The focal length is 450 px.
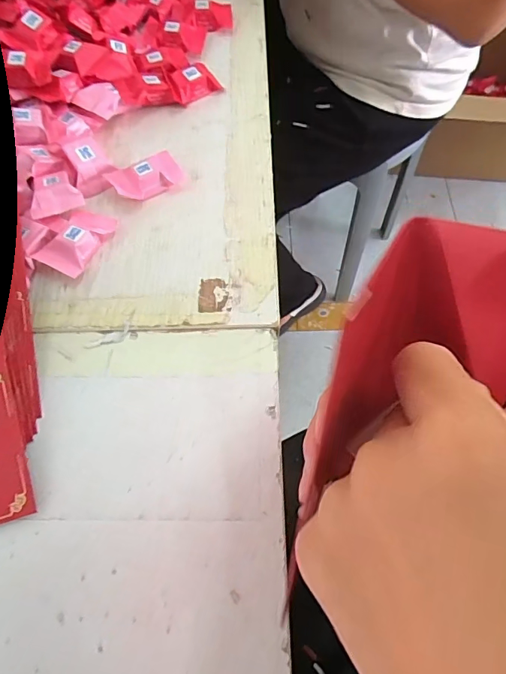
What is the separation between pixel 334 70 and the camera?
0.640 m

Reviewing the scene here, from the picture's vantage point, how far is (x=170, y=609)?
230mm

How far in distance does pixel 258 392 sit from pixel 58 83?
282 mm

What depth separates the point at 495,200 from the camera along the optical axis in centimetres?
129.3

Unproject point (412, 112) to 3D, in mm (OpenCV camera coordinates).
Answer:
(231, -324, 648)

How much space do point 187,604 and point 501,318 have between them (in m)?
0.203

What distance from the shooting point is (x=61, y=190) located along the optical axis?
1.039ft

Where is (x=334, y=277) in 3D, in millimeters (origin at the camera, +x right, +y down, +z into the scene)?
(218, -160, 1200)

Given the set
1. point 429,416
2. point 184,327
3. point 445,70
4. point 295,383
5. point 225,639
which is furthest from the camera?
point 295,383

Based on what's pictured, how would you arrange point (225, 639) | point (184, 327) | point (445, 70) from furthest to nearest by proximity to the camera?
point (445, 70)
point (184, 327)
point (225, 639)

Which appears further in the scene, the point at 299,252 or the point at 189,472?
the point at 299,252

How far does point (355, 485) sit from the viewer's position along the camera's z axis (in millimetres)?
112

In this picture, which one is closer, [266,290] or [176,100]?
[266,290]

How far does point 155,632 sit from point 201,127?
1.152 feet

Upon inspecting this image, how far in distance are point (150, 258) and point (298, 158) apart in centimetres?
44.3

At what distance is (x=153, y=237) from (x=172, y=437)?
146 millimetres

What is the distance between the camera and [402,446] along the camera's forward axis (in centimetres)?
10.7

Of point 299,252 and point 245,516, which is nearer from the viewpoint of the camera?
point 245,516

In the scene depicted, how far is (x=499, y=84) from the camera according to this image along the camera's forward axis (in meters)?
1.292

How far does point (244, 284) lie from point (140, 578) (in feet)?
0.609

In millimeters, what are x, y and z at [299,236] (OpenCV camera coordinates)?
(130, -284, 1260)

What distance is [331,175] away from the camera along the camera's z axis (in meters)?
0.710

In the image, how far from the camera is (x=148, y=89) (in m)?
0.359
